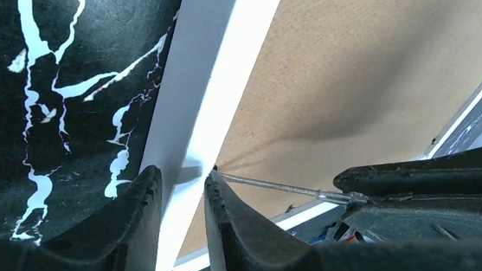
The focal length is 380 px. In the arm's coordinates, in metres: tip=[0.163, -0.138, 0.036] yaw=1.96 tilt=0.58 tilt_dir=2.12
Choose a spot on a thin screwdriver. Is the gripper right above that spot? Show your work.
Thin screwdriver: pixel (353, 196)
Spot straight below the gripper: (181, 172)
Offset right in the image: about 0.072 m
Offset up in the image: about -0.030 m
Image right, in the arm's axes = (cos(yaw), sin(yaw)) = (cos(1.96), sin(1.96)) = (-0.379, 0.925)
Image up, in the arm's axes = (-sin(yaw), cos(yaw)) = (-0.925, -0.379)
Move = offset right * image right + offset up * image up = 0.072 * (-0.379, 0.925) + (-0.030) * (-0.925, -0.379) = (0.000, 0.078) m
Target = tip + move = (0.163, -0.138) + (0.000, 0.078) = (0.163, -0.060) m
Distance to move = sqrt(0.000^2 + 0.078^2) = 0.078 m
Lined up (within 0.02 m)? 0.078 >= 0.02, so no
